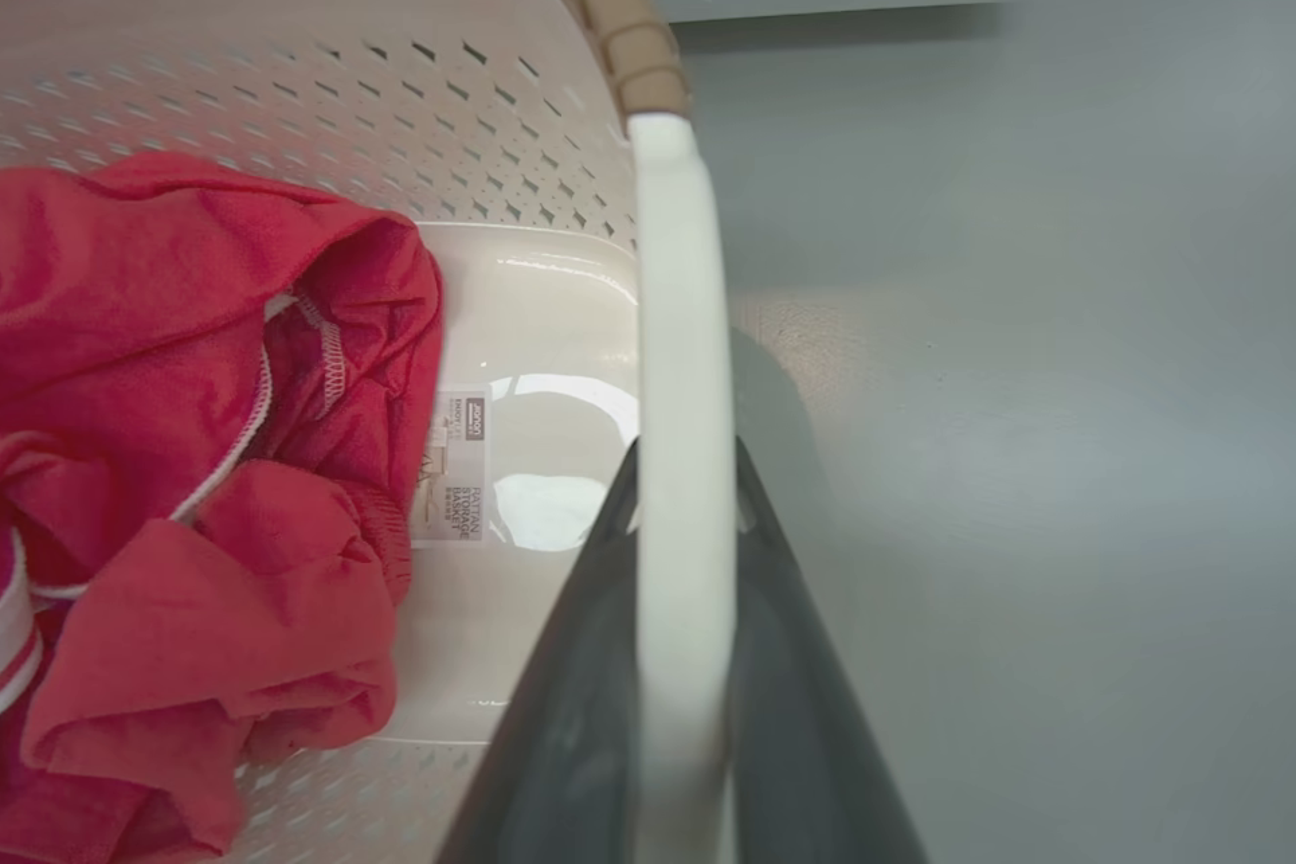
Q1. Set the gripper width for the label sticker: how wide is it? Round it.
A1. roughly 2 cm

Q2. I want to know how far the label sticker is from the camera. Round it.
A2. 23 cm or so.

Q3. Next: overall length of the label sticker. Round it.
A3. I'd put the label sticker at 5 cm.

